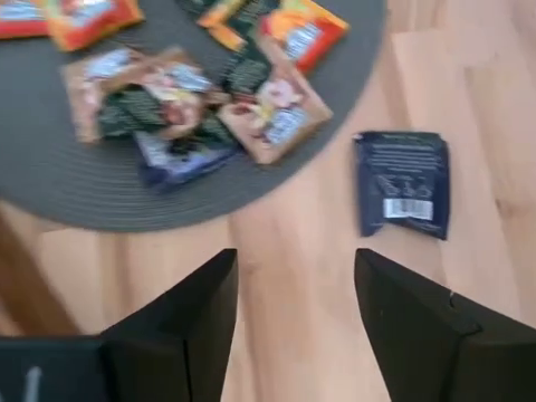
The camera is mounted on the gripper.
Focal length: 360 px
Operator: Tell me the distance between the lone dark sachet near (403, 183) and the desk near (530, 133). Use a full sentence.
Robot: Measured point to point, the lone dark sachet near (403, 183) and the desk near (530, 133) are 4.2 inches apart.
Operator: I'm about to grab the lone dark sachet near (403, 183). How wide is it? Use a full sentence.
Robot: Edge to edge, the lone dark sachet near (403, 183) spans 2.4 inches.
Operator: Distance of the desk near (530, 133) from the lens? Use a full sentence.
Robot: The desk near (530, 133) lies at roughly 10.0 inches from the camera.
